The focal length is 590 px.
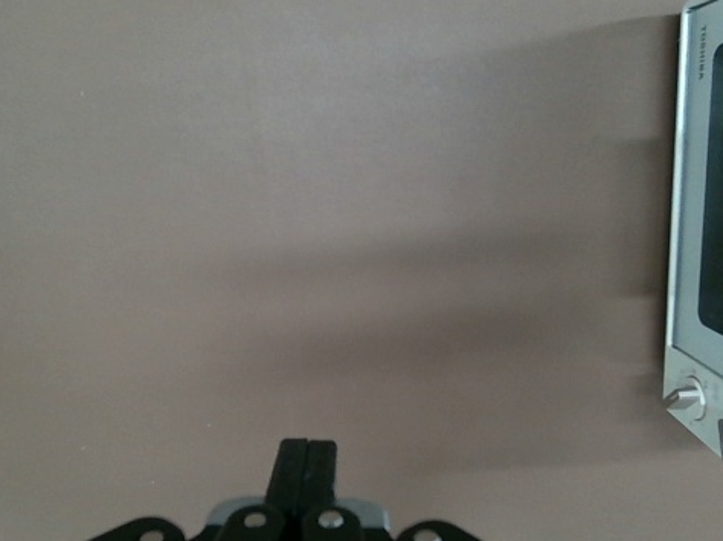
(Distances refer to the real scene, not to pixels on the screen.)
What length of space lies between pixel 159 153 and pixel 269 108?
0.11 meters

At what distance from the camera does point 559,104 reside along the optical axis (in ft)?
1.74

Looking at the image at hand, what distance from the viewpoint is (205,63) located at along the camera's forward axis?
1.712 ft

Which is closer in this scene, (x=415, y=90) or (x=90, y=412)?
(x=415, y=90)

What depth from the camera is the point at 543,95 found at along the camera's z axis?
52.7 centimetres

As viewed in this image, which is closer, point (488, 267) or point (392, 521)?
point (488, 267)

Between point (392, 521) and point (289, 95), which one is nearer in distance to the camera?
point (289, 95)

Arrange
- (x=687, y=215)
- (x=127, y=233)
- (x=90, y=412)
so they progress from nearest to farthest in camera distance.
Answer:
(x=687, y=215) < (x=127, y=233) < (x=90, y=412)

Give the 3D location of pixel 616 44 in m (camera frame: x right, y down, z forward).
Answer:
(0.227, -0.201, 0.519)

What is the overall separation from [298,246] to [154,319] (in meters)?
0.16

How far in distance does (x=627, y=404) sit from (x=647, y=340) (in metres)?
0.07

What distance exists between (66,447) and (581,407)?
1.719 feet

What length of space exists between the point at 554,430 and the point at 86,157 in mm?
525

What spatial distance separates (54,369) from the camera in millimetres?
580

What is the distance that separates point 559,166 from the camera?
0.54 metres

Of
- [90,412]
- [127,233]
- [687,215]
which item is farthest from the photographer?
[90,412]

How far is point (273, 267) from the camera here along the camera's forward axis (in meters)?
0.56

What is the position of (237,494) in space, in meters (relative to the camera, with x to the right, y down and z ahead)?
(-0.129, 0.232, 0.608)

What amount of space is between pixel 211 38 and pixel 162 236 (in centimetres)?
18.7

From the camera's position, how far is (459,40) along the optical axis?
0.52 metres

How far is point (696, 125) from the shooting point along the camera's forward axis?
1.581 feet

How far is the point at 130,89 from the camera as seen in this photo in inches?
20.70

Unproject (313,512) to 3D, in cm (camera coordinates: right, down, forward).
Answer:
(-0.9, 4.7, 11.3)
